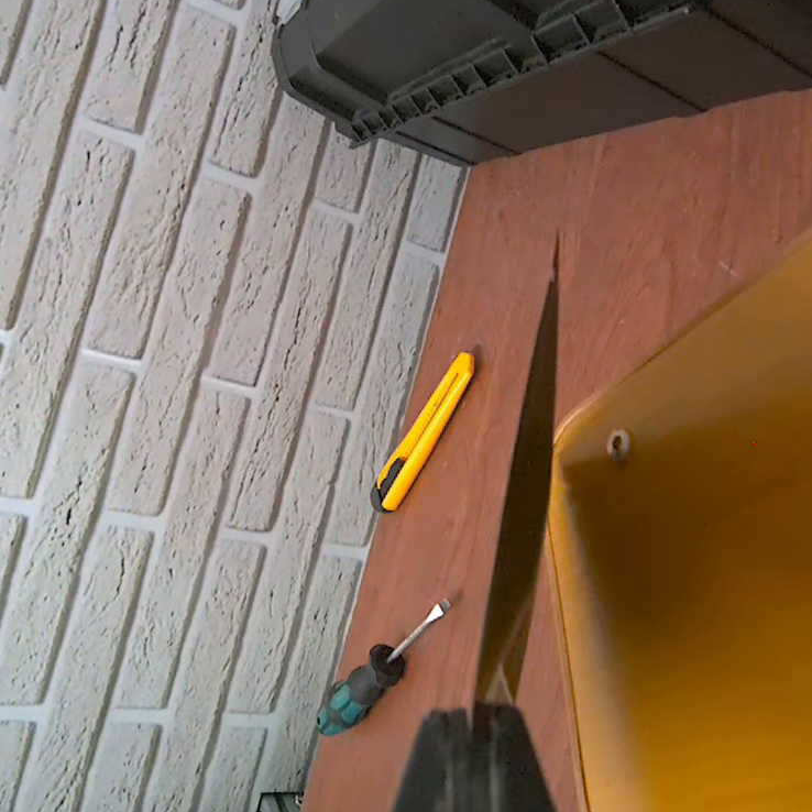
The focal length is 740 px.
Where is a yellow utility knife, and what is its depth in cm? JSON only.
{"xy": [418, 445], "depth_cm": 56.9}
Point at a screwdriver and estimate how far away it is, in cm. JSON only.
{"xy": [374, 679], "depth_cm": 51.9}
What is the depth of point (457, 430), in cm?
55.0
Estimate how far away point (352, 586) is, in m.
0.70
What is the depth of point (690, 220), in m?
0.39
